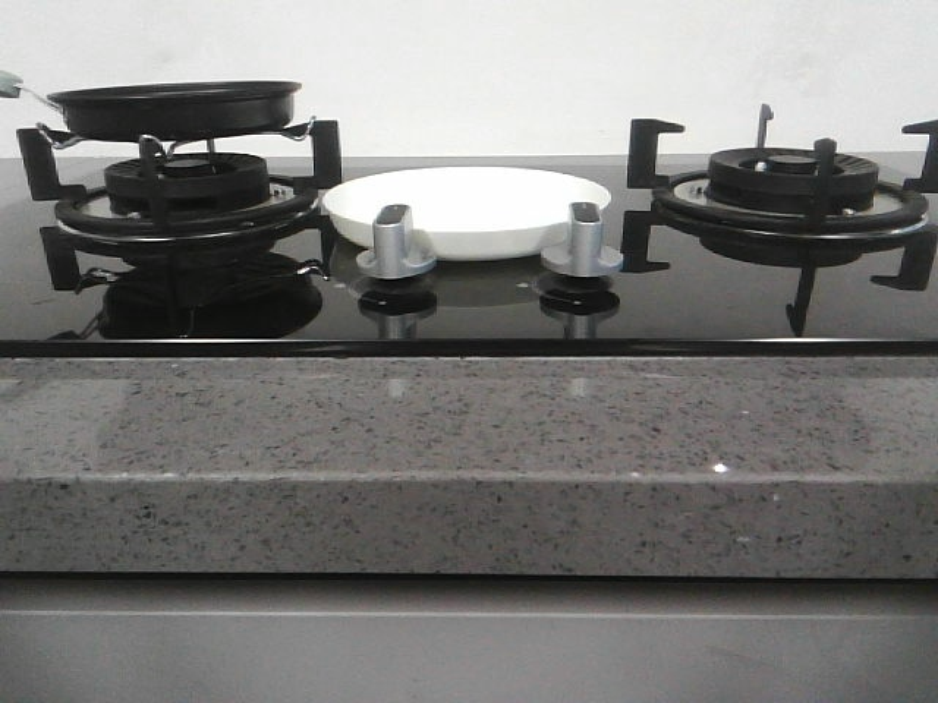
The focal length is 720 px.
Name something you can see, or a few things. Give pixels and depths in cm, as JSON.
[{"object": "black frying pan mint handle", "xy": [167, 107], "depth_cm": 43.8}]
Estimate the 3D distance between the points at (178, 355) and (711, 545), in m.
0.228
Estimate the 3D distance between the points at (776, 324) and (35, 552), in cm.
80.3
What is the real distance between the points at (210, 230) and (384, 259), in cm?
17.0
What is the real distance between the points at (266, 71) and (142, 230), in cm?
37.9
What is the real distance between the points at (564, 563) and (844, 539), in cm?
9.2
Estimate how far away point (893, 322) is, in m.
0.849
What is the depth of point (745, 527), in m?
0.238
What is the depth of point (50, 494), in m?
0.235
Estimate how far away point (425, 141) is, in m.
0.783
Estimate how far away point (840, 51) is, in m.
0.744
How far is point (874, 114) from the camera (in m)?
0.764
